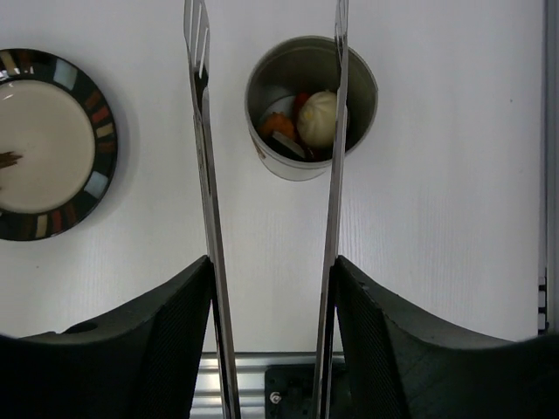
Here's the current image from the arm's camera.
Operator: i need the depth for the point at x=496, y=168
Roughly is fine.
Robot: Around 0.43 m
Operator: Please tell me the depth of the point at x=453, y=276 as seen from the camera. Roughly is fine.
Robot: Around 0.43 m
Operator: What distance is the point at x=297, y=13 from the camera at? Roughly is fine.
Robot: Around 0.42 m
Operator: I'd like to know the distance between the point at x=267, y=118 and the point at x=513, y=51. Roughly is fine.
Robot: Around 0.33 m
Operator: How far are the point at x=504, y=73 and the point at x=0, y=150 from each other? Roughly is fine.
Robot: Around 0.63 m
